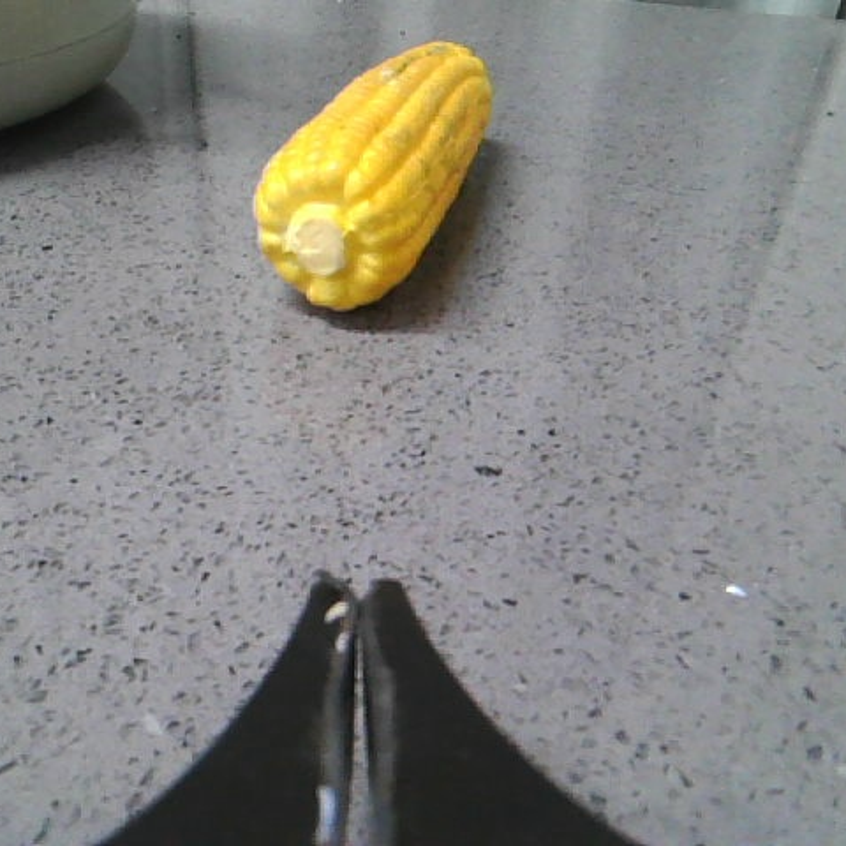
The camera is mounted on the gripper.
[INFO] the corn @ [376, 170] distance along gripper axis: 5 inches
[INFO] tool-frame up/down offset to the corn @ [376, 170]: 2 inches up
